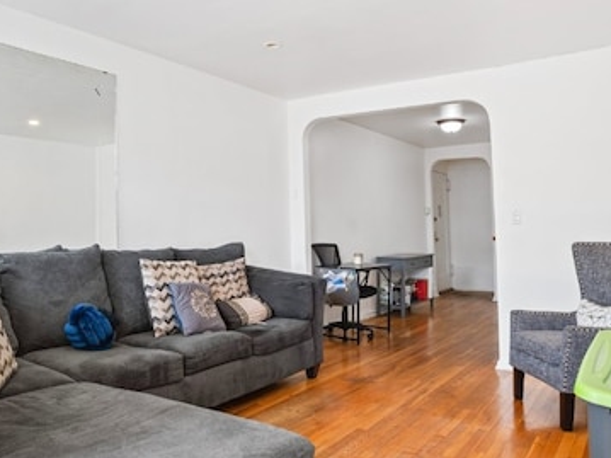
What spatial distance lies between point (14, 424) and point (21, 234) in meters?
1.70

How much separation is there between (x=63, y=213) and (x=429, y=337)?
3563 mm

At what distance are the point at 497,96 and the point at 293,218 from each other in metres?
2.08

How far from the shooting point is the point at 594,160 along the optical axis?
12.6 feet

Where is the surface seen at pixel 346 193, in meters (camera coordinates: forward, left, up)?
(6.21, -0.47, 0.41)

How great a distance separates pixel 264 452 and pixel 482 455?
1535 mm

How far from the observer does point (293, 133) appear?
5.20 meters

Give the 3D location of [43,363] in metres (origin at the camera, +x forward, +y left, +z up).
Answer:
(2.39, 1.21, -0.62)

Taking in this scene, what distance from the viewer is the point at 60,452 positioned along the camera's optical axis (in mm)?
1338

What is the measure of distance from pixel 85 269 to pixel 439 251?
6.70 meters

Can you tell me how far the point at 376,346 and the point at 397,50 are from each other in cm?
257

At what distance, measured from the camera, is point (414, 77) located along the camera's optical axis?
4498mm

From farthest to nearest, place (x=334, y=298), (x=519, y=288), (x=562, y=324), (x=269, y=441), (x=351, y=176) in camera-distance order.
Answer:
1. (x=351, y=176)
2. (x=334, y=298)
3. (x=519, y=288)
4. (x=562, y=324)
5. (x=269, y=441)

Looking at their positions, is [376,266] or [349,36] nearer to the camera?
[349,36]

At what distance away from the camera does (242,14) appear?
124 inches

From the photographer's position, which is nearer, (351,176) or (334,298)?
(334,298)

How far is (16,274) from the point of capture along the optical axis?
267 cm

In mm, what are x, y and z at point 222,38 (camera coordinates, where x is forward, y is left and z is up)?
(3514, 550, 1243)

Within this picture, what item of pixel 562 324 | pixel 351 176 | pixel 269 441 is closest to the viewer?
pixel 269 441

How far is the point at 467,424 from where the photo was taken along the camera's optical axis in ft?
9.40

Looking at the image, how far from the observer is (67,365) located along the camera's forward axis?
2357mm

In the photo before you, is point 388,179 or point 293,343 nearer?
point 293,343

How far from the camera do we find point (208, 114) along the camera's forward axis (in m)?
4.28
